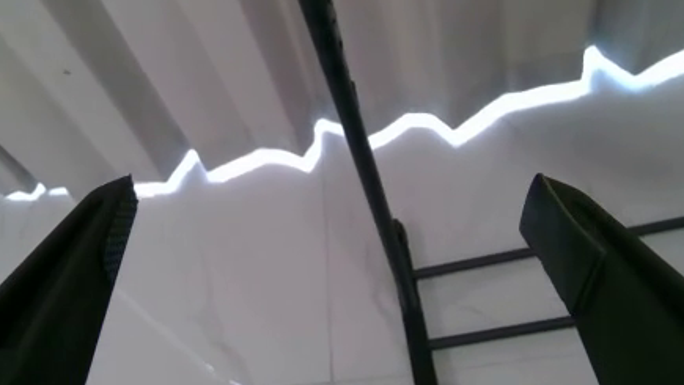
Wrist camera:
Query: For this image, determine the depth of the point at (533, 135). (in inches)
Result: 41.6 in
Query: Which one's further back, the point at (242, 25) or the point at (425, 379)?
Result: the point at (242, 25)
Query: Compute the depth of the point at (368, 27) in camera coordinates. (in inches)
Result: 38.5 in
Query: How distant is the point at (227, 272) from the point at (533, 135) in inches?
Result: 26.3 in
